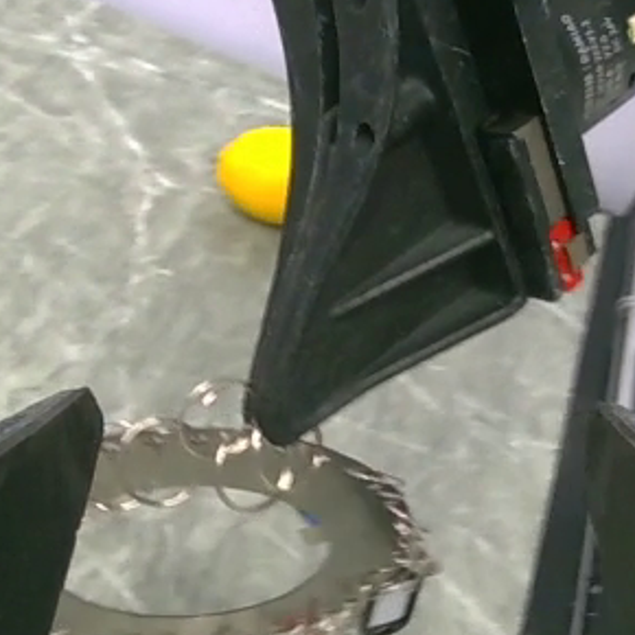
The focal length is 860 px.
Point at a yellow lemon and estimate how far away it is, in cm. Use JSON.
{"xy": [255, 160], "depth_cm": 58.8}
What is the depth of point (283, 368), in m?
0.214
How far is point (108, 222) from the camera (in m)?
0.578
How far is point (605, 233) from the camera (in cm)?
72.4
